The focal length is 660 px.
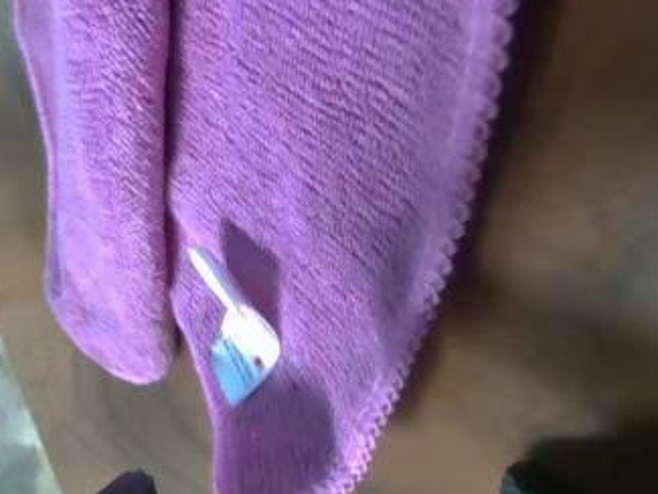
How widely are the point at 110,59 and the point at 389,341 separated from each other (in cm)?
8.6

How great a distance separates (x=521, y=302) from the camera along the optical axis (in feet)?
0.272

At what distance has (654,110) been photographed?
62mm

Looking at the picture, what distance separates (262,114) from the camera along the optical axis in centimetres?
11.2

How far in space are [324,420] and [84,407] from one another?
351 mm

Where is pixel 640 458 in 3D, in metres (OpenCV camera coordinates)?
(0.036, 0.024, 0.074)

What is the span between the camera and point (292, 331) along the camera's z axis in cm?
12.4

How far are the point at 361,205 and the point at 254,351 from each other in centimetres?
5.7

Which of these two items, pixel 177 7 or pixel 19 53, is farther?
pixel 19 53

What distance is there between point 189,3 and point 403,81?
0.060 metres

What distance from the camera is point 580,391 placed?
79mm

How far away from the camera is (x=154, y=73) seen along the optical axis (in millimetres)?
134

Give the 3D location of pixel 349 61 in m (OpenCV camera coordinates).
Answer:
(0.003, -0.025, 0.091)

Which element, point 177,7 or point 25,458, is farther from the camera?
point 25,458

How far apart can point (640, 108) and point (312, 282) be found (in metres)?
0.063

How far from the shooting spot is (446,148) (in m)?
0.080

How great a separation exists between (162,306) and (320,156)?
0.094 meters

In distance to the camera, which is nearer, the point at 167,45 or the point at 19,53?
the point at 167,45

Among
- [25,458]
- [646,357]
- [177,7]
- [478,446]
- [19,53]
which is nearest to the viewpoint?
[646,357]

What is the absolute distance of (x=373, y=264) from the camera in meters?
0.098

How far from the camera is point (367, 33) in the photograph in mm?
86

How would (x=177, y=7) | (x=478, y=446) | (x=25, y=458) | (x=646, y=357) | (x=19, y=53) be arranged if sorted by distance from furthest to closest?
(x=25, y=458)
(x=19, y=53)
(x=177, y=7)
(x=478, y=446)
(x=646, y=357)

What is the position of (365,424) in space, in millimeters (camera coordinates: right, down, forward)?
(6, 29, 105)
